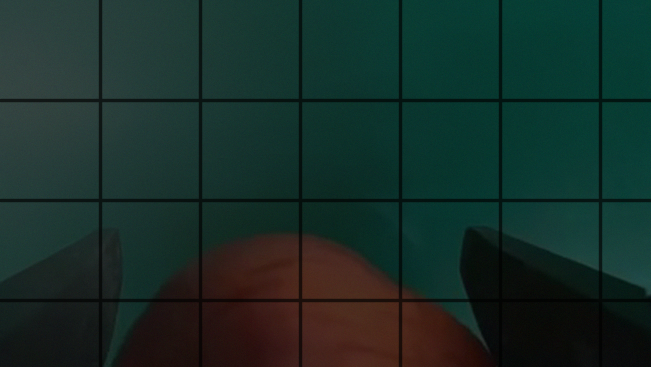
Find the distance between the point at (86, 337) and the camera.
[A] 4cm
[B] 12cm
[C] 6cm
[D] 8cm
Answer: [D]
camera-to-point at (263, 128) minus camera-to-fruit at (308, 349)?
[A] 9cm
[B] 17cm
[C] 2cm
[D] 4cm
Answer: [D]
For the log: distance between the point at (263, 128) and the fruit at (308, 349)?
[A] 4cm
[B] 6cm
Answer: [B]
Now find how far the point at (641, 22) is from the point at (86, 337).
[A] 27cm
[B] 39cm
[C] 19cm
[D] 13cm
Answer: [D]
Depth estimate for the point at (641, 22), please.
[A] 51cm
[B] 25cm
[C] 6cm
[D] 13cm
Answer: [D]
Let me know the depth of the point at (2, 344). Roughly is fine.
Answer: 6cm.
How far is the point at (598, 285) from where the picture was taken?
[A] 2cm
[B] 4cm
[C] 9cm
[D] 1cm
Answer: [C]
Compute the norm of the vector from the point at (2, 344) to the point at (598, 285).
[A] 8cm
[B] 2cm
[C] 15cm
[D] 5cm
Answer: [A]
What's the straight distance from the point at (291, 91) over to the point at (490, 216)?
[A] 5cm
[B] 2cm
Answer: [A]
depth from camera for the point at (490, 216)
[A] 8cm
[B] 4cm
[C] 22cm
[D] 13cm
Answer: [D]
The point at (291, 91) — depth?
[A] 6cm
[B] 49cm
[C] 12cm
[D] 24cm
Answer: [C]
